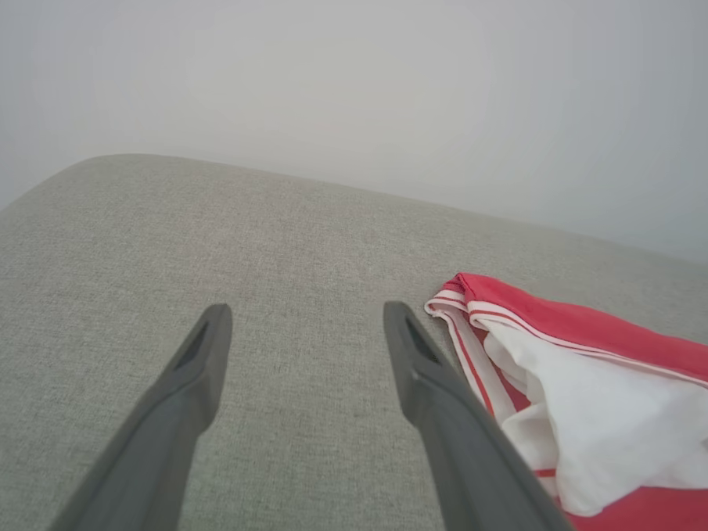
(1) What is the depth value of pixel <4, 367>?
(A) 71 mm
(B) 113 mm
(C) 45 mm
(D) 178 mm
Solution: D
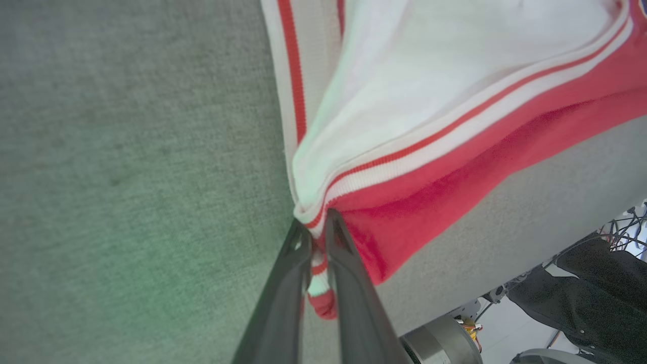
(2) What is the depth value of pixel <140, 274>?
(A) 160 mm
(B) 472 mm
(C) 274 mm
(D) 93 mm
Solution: D
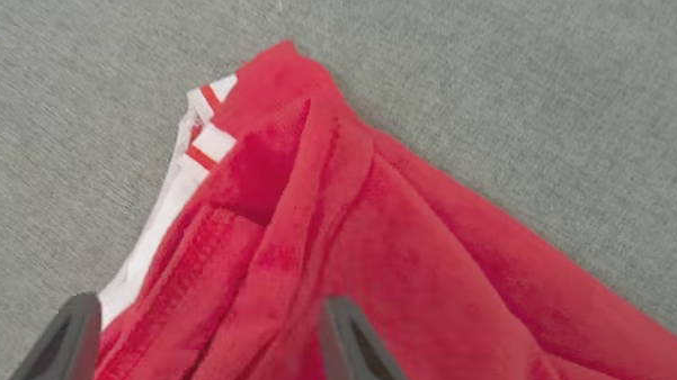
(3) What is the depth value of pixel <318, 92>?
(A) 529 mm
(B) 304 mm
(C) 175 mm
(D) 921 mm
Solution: C
